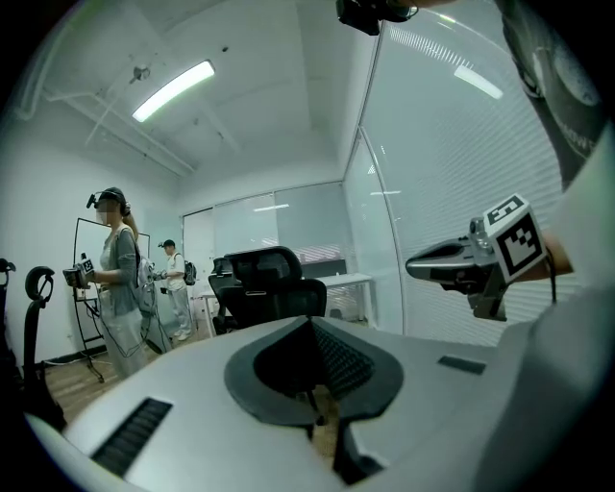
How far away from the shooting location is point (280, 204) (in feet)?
8.420

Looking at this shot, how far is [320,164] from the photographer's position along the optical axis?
257.4cm

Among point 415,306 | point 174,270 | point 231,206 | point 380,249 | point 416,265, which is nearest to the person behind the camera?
point 416,265

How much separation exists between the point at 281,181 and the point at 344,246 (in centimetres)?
169.3

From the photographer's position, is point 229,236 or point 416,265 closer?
point 416,265

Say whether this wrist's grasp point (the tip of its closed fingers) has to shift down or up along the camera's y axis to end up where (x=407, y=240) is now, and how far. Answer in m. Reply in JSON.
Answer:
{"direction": "up", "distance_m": 0.096}

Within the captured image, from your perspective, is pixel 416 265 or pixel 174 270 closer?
pixel 416 265

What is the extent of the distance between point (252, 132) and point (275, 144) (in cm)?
55.0

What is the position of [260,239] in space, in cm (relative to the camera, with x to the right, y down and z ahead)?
(-82.3, -11.4, 253.5)

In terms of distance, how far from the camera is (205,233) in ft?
8.772

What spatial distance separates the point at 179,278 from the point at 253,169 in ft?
8.227

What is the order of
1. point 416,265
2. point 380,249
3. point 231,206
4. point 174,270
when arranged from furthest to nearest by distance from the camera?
point 231,206
point 174,270
point 380,249
point 416,265

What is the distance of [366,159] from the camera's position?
4.617 feet

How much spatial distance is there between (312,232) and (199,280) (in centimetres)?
256.9

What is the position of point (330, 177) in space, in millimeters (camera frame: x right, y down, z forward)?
(436, -1288, 2540)

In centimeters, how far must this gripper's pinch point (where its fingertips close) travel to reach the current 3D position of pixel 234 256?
55.0

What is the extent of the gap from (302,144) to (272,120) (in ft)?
2.510

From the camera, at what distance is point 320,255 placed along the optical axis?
242.7 centimetres

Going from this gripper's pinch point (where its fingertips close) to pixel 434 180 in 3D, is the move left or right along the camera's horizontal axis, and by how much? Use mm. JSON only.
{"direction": "right", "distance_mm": 730}

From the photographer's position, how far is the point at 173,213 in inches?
101.13

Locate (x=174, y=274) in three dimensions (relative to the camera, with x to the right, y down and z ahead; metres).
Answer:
(-2.278, 0.489, 1.963)

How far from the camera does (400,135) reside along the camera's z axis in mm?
789

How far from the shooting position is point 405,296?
1.100 meters

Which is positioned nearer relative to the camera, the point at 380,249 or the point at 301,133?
the point at 380,249

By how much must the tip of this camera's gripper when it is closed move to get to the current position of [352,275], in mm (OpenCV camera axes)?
(695, 401, 2055)

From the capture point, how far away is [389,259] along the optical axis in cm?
131.5

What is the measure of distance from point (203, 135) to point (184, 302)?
10.645ft
